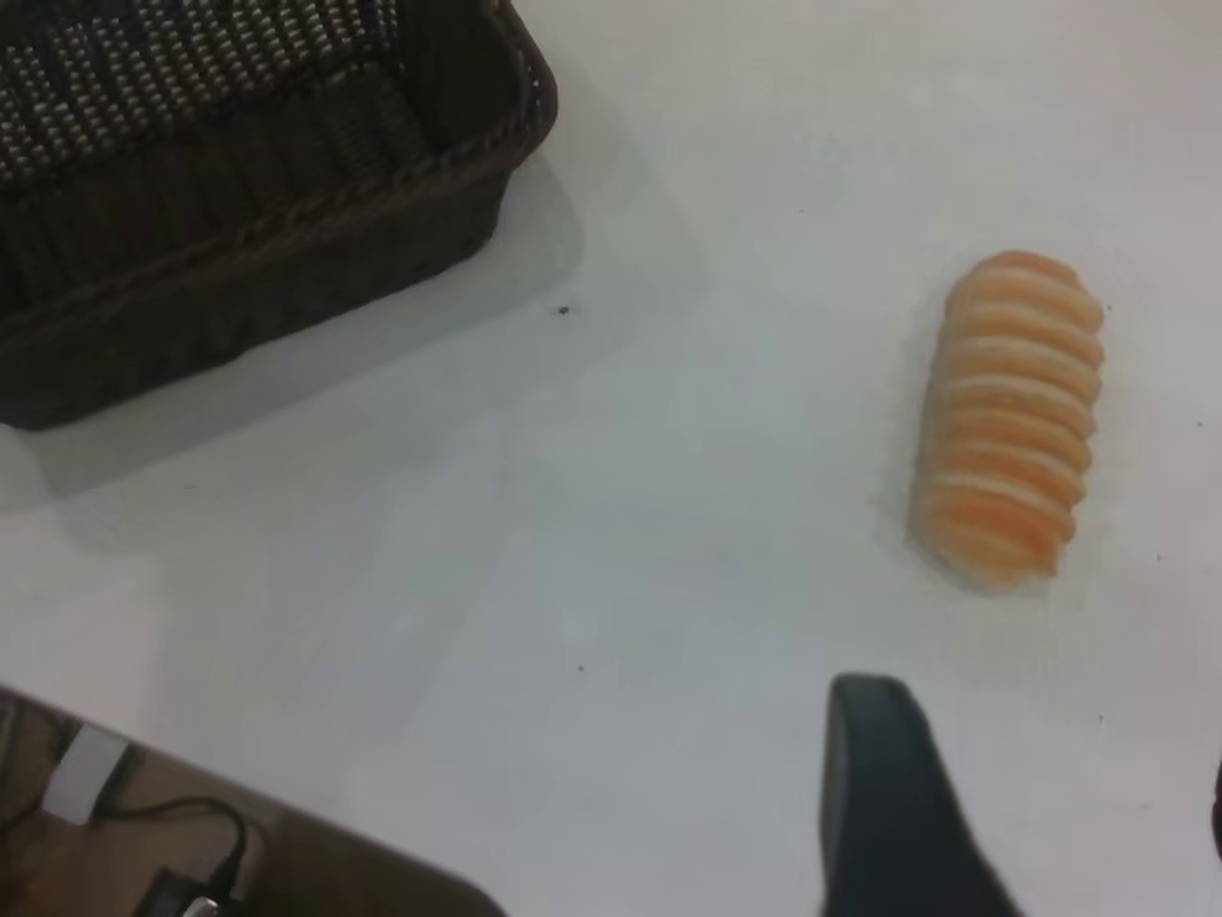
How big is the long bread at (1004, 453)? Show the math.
Real size ≈ 14.1 cm
Edges: (985, 587), (1033, 255)
Size in pixels = √((1033 - 985)² + (587 - 255)²) = 335 px
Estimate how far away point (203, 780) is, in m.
0.439
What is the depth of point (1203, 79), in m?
0.569
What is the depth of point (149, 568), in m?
0.477
